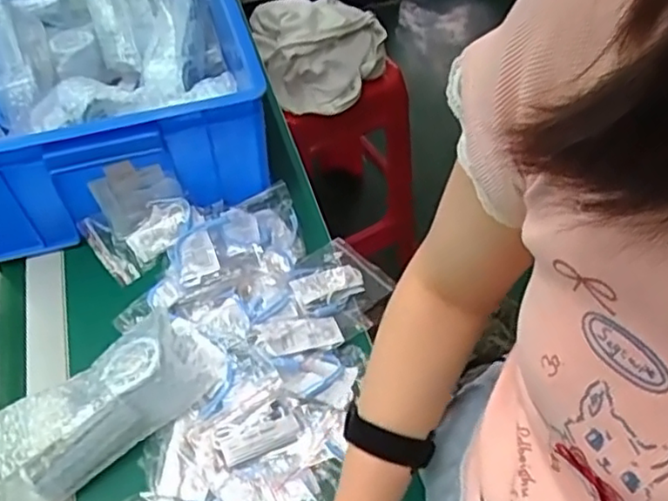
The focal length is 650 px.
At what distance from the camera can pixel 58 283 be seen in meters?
0.74

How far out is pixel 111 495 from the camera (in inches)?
22.02

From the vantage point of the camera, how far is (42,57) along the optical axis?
2.822 feet

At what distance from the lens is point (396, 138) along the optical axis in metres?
1.32

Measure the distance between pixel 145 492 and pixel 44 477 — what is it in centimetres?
8.4

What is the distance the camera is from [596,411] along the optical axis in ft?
0.85

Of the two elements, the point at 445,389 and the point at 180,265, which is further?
the point at 180,265

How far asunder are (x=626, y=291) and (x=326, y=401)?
15.60 inches

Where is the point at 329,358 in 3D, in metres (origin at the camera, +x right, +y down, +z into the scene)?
(-0.004, 0.104, 0.628)

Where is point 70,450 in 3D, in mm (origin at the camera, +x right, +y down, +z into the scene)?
(-223, 170, 545)

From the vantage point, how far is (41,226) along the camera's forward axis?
0.71m

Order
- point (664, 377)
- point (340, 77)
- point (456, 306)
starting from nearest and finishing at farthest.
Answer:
point (664, 377) → point (456, 306) → point (340, 77)

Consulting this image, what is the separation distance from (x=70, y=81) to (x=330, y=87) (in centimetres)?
47.7

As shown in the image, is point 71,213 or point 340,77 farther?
point 340,77

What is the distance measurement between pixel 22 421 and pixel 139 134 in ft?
0.94

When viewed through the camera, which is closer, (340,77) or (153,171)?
(153,171)

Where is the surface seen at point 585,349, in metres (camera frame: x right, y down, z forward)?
(0.100, 0.040, 0.261)

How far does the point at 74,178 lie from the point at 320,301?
0.28m

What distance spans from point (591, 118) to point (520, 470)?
0.711 feet

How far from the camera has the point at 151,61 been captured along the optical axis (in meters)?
0.84

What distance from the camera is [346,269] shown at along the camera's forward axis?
70.7cm

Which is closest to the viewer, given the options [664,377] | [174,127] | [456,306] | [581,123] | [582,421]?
[581,123]

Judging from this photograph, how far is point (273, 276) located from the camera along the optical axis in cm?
67.7
